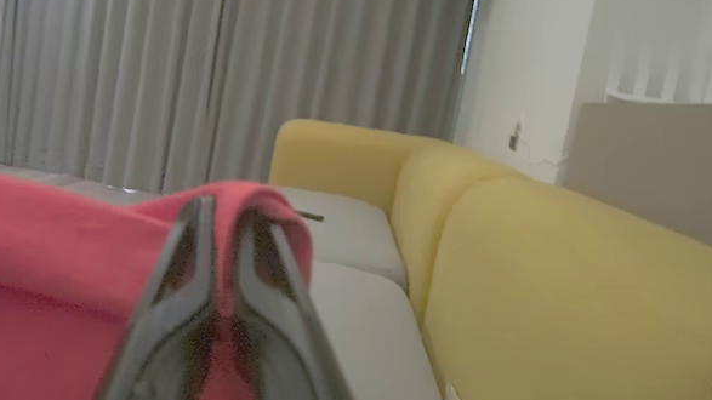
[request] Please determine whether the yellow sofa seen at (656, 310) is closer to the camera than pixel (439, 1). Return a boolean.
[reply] true
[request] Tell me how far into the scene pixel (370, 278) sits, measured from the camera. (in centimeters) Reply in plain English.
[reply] Looking through the camera, pixel (370, 278) is about 159.2 centimeters away.
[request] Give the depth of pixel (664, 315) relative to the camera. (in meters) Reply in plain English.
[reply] Along the camera's viewing axis, pixel (664, 315) is 0.636 meters out.
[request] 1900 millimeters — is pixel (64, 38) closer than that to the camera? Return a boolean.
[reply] false
